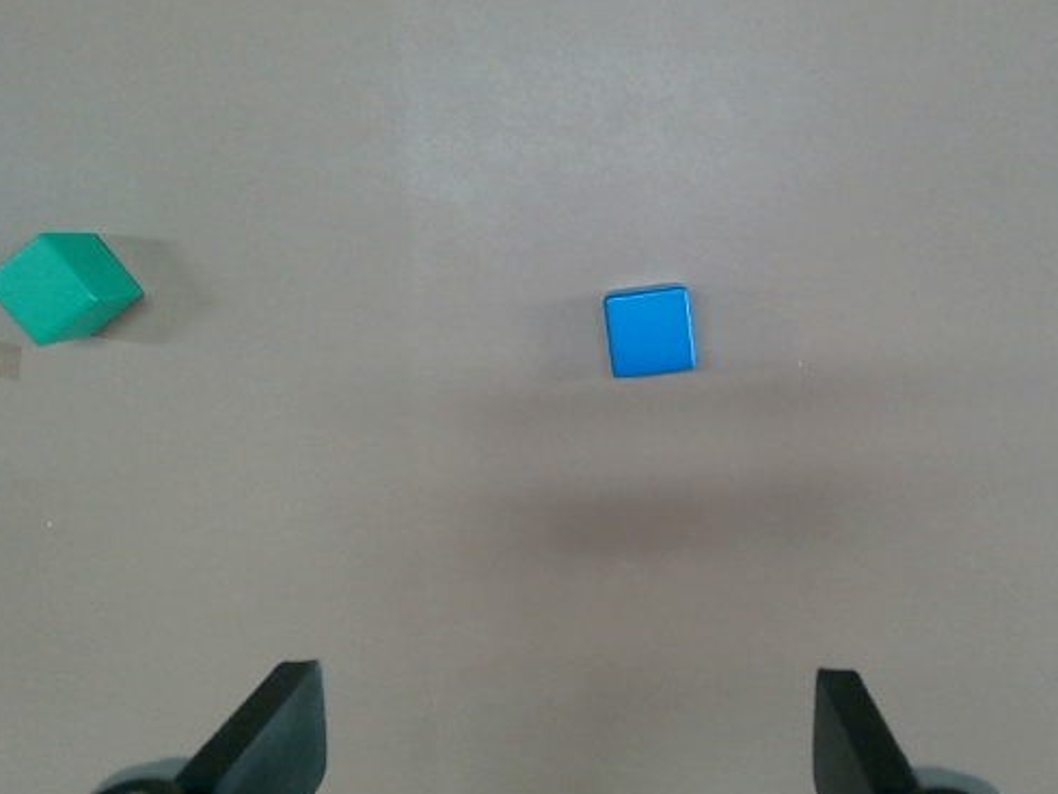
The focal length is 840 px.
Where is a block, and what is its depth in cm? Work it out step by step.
Position in the image: (61, 285)
Edges: (20, 323), (109, 250)
Size in pixels = √((109 − 20)² + (323 − 250)²) = 115 px
True size ≈ 6.6 cm
Distance from the camera = focal length × true size / size in pixels = 840 × 6.6 / 115 = 48.2 cm
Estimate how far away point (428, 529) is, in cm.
56.6
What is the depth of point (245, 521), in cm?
56.5
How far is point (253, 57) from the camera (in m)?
0.511
